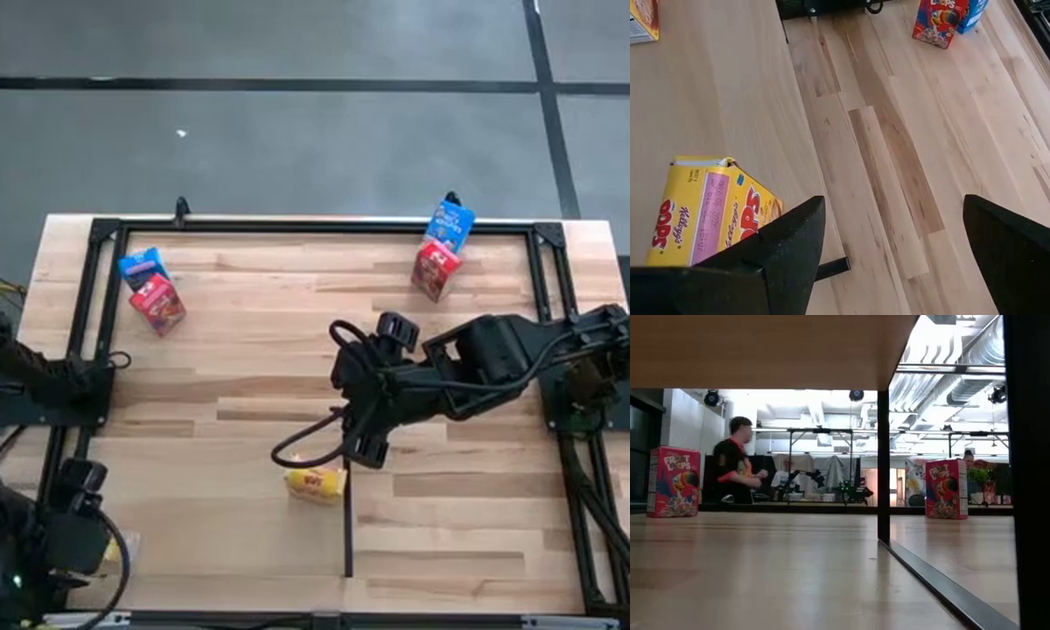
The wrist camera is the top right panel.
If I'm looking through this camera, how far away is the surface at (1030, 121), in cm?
46.9 centimeters
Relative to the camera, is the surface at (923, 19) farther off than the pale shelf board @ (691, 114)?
yes
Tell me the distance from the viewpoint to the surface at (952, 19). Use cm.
46.4 centimeters
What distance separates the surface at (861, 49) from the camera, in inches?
21.0 inches
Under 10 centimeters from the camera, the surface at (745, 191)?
no
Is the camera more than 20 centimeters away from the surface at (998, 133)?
yes
